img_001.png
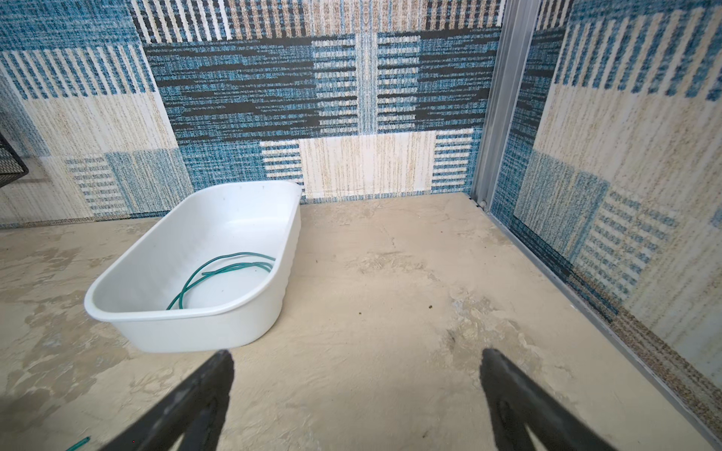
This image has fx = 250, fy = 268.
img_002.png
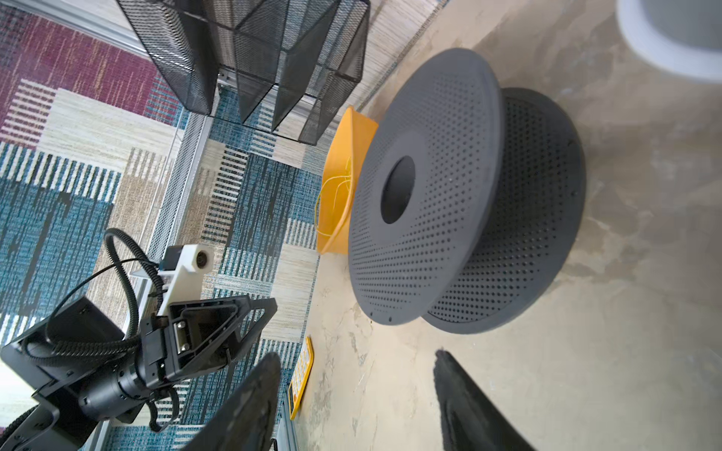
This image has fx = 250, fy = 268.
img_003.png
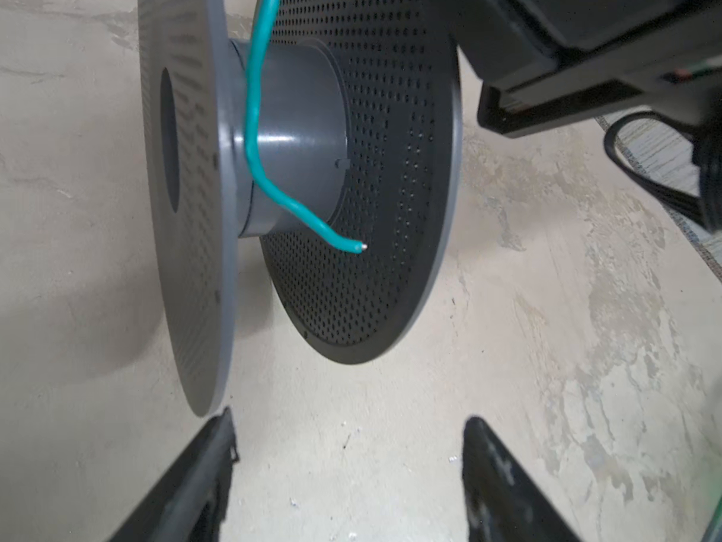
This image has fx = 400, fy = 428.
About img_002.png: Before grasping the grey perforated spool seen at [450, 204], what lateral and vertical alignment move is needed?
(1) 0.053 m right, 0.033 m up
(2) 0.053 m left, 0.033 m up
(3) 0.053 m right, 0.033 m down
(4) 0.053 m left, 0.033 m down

1

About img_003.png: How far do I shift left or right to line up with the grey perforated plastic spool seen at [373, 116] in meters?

0.010 m right.

